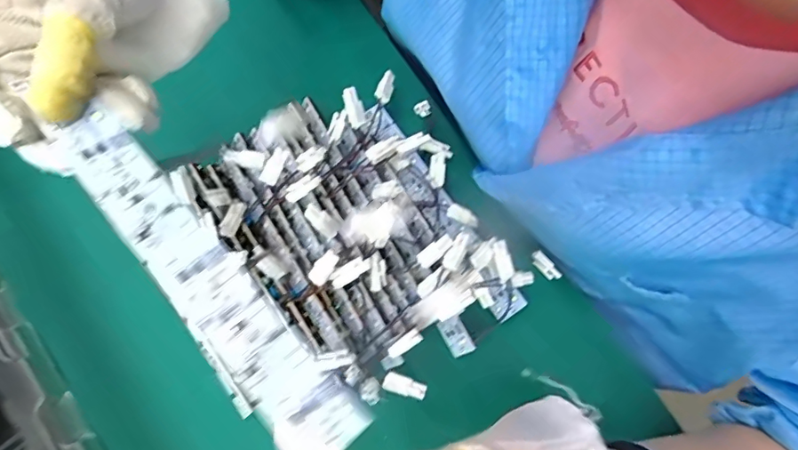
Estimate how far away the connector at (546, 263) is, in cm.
38.1
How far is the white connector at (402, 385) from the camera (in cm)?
31.5
